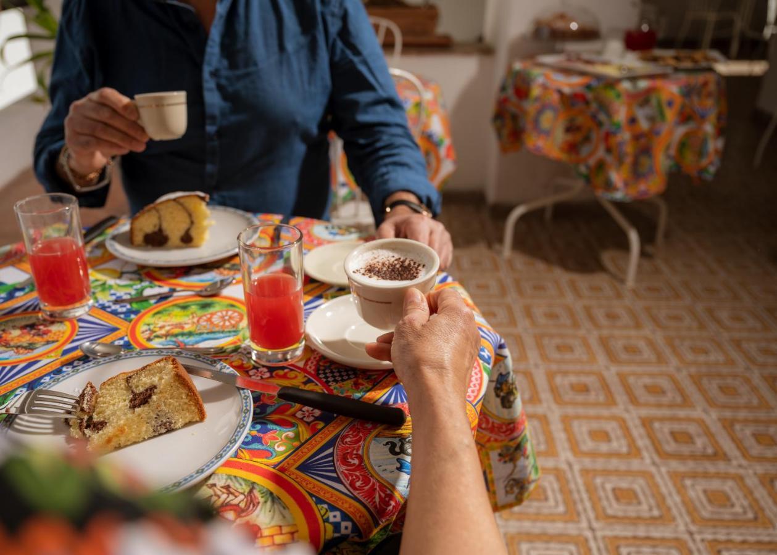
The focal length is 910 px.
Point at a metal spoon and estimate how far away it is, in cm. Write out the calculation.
Location: (119, 350)
Edges: (78, 345), (239, 347)
Size in pixels = √((239 − 78)² + (347 − 345)²) = 161 px
Actual size ≈ 15.1 cm
Depth = focal length × actual size ÷ size in pixels = 910 × 15.1 ÷ 161 = 85.3 cm
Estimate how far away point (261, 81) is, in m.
1.243
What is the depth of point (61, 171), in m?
1.175
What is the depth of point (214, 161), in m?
1.274
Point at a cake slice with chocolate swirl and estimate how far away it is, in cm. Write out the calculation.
Location: (137, 406)
Edges: (70, 429), (194, 387)
Size in pixels = √((194 − 70)² + (429 − 387)²) = 131 px
Actual size ≈ 10.9 cm
Depth = focal length × actual size ÷ size in pixels = 910 × 10.9 ÷ 131 = 75.7 cm
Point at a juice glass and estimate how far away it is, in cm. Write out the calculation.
Location: (273, 291)
Edges: (270, 224), (278, 365)
Size in pixels = √((278 − 270)² + (365 − 224)²) = 141 px
Actual size ≈ 13.4 cm
Depth = focal length × actual size ÷ size in pixels = 910 × 13.4 ÷ 141 = 86.5 cm
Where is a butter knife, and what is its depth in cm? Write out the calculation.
Location: (308, 396)
Edges: (184, 367), (403, 420)
Size in pixels = √((403 − 184)² + (420 − 367)²) = 225 px
Actual size ≈ 19.2 cm
Depth = focal length × actual size ÷ size in pixels = 910 × 19.2 ÷ 225 = 77.7 cm
